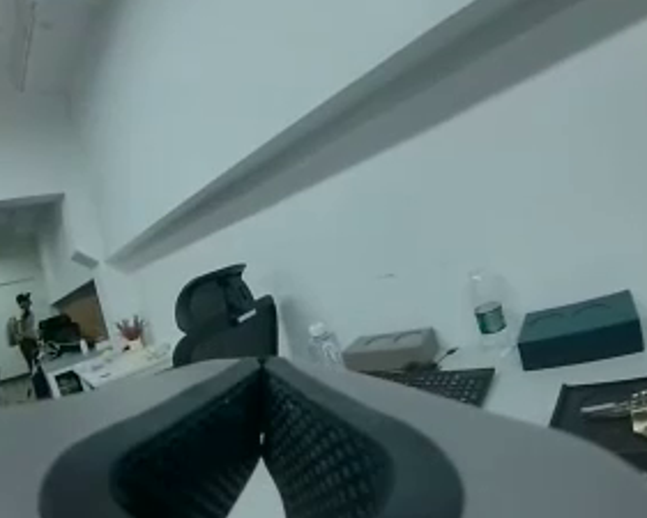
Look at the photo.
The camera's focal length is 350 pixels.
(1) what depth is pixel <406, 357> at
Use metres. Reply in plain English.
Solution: In camera coordinates, pixel <406, 357> has a depth of 0.92 m.
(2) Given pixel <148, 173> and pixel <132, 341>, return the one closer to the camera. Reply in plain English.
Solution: Depth-wise, of pixel <148, 173> and pixel <132, 341>, the nearer is pixel <148, 173>.
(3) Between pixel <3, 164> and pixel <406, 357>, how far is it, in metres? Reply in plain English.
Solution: The 3D distance between pixel <406, 357> and pixel <3, 164> comes to 3.05 m.
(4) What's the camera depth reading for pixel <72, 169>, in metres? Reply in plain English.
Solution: From where the picture was taken, pixel <72, 169> is about 2.44 m away.
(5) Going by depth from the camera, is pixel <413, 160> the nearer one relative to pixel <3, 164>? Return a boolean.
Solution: true
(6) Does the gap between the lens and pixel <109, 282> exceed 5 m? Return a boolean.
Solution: false
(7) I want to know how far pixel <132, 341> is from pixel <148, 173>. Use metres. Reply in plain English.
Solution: The vector from pixel <132, 341> to pixel <148, 173> has a length of 1.39 m.
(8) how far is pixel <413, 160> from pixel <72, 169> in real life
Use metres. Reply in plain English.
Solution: The vector from pixel <72, 169> to pixel <413, 160> has a length of 2.86 m.
